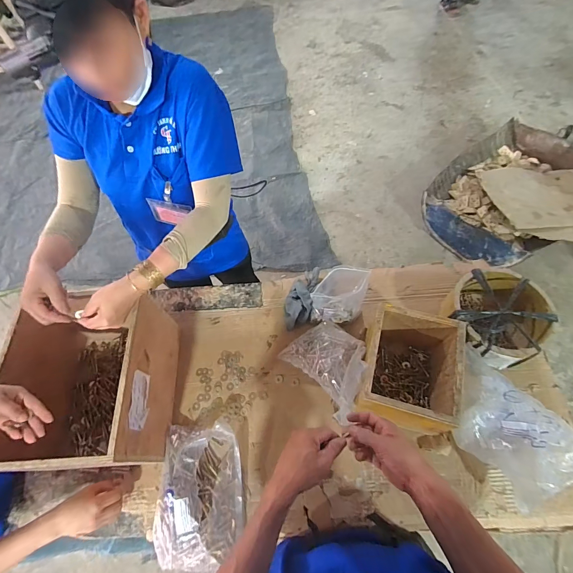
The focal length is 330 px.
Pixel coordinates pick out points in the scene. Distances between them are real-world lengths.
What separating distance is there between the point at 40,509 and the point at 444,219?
1.83 m

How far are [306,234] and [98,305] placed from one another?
1.40 m

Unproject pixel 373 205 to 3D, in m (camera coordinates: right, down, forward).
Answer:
(0.524, -0.489, 1.988)

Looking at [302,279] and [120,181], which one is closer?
[120,181]

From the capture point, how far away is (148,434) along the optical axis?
2.136ft

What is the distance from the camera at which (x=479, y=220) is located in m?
1.72

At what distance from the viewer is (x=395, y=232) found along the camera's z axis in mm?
1850

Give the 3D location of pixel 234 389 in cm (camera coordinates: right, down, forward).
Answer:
(-12.7, 25.0, 80.2)

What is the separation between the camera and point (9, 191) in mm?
2215

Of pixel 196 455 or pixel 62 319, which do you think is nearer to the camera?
pixel 62 319

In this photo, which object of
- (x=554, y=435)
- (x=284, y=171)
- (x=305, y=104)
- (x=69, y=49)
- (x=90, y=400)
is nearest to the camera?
(x=69, y=49)

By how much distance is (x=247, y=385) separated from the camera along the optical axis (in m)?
0.80

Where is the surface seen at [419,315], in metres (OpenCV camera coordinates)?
(0.275, 0.060, 0.685)

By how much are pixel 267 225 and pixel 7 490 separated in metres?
1.51

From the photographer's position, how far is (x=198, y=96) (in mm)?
614

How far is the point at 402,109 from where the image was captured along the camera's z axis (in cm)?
227.8

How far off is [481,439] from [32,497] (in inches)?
37.36

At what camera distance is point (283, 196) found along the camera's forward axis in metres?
2.02

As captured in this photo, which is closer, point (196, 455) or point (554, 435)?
point (554, 435)

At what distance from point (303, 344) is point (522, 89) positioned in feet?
8.06

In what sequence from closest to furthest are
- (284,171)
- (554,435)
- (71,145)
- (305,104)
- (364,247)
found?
1. (554,435)
2. (71,145)
3. (364,247)
4. (284,171)
5. (305,104)

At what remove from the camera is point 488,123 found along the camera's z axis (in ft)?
7.06

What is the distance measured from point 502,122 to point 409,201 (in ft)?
2.65
